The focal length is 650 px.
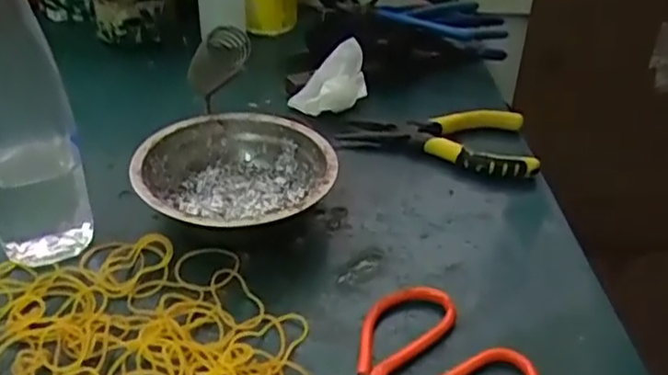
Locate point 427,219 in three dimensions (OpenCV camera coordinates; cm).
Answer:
(6.2, 2.1, 42.9)

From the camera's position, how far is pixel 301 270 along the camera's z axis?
0.391 m

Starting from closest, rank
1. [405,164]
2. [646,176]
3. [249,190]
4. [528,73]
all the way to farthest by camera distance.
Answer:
[249,190]
[405,164]
[528,73]
[646,176]

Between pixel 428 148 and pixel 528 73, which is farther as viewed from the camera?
pixel 528 73

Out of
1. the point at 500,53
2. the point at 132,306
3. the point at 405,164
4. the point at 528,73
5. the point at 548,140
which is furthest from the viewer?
the point at 548,140

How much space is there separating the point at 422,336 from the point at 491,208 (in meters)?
0.132

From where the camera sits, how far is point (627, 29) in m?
0.548

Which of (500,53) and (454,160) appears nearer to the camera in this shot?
(454,160)

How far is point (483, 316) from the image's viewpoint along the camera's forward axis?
36.6 cm

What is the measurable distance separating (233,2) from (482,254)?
0.364m

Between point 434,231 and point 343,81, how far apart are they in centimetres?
15.5

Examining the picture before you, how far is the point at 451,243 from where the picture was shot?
41.3cm

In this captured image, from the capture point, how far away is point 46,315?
0.349 m

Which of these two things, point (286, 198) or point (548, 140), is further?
point (548, 140)

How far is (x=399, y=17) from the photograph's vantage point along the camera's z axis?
0.562 m

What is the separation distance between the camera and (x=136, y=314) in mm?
351

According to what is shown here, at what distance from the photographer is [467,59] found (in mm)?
542

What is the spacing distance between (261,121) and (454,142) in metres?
0.139

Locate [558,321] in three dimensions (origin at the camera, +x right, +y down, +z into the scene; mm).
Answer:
(125, 75, 362)

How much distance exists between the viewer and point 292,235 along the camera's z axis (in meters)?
0.412

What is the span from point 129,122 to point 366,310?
12.22 inches

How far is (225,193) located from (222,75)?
0.252ft

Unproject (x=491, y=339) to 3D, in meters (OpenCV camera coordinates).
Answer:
(0.087, 0.084, 0.356)
